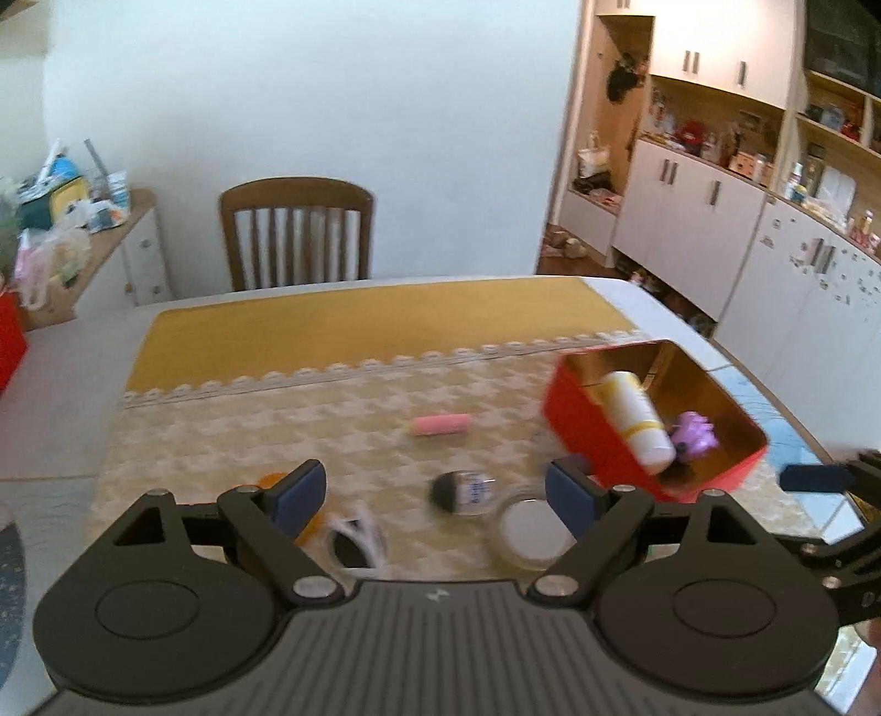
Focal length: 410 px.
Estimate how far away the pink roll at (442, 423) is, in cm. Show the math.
True size ≈ 5.6 cm
Opposite edges: (409, 426), (469, 422)
Size in the image = √((469 - 409)² + (426 - 422)²) = 60 px
Depth = focal length × true size / size in the image = 410 × 5.6 / 60 = 38.3 cm
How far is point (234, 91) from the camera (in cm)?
81.3
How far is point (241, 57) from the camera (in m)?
0.758
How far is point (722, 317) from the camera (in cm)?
187.0
